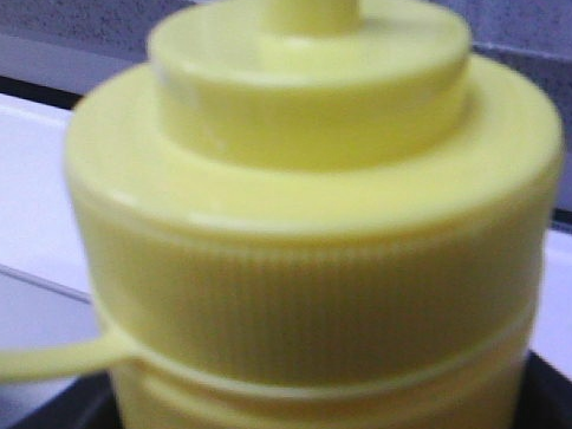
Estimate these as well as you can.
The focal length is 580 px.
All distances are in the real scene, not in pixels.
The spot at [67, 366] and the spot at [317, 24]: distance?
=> 50 mm
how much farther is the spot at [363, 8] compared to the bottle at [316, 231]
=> 21 mm
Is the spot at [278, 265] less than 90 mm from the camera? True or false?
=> true
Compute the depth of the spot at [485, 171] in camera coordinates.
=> 61 mm
